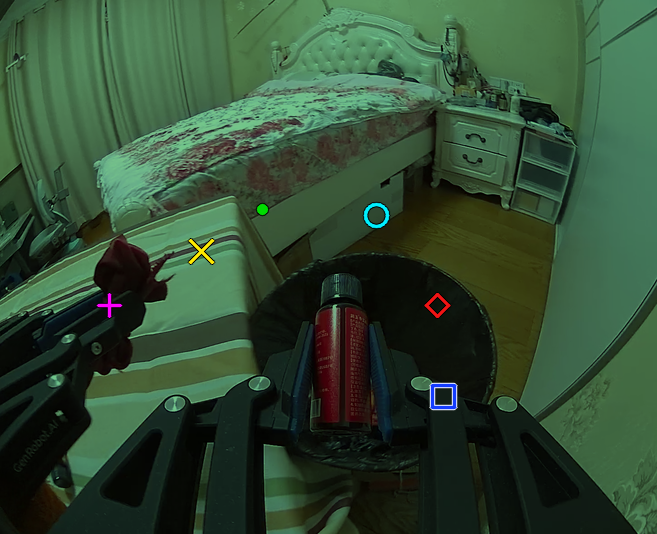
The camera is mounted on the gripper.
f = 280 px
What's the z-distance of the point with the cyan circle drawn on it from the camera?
The point with the cyan circle drawn on it lies at roughly 136.1 cm from the camera.
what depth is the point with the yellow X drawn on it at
From where the picture was taken, the point with the yellow X drawn on it is about 30.7 cm away.
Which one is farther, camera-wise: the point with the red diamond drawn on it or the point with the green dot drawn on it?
Of the point with the red diamond drawn on it and the point with the green dot drawn on it, the more distant from the viewpoint is the point with the green dot drawn on it.
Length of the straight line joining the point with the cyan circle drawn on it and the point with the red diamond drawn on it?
The distance separating the point with the cyan circle drawn on it and the point with the red diamond drawn on it is roughly 107.4 cm.
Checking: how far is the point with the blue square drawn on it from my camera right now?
The estimated depth of the point with the blue square drawn on it from the camera is 7.0 cm.
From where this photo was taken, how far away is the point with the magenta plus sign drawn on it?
The range from the camera to the point with the magenta plus sign drawn on it is 9.2 cm.
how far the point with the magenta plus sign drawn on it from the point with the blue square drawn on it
The segment joining the point with the magenta plus sign drawn on it and the point with the blue square drawn on it has a length of 13.1 cm.
